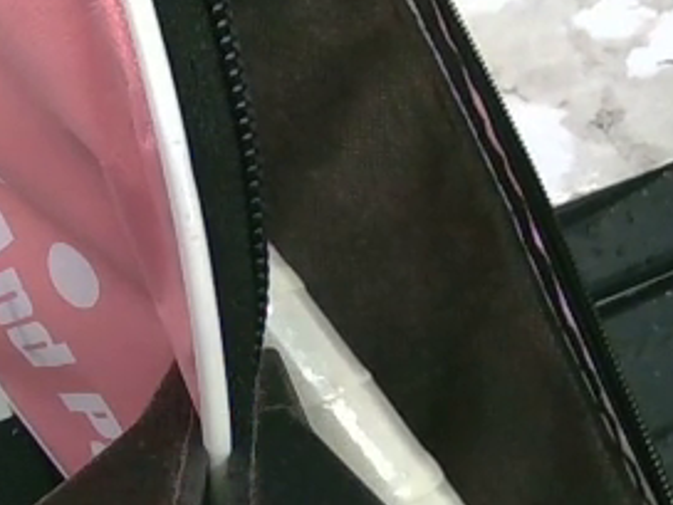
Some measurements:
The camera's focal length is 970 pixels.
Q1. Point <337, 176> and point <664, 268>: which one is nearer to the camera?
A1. point <337, 176>

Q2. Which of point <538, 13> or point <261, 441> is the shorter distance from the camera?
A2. point <261, 441>

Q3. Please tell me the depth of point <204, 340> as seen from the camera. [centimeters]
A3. 11

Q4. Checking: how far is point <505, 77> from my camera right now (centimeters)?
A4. 28

